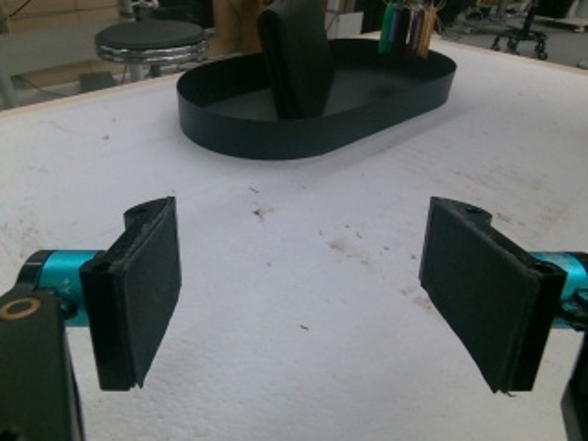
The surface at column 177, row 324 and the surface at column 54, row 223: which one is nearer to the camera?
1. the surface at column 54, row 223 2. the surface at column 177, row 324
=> 2. the surface at column 177, row 324
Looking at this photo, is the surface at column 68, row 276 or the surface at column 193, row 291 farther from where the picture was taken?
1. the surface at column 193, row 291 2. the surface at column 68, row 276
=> 1. the surface at column 193, row 291
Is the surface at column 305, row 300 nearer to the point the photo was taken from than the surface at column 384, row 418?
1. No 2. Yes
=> 1. No
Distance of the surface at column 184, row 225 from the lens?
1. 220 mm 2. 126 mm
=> 1. 220 mm
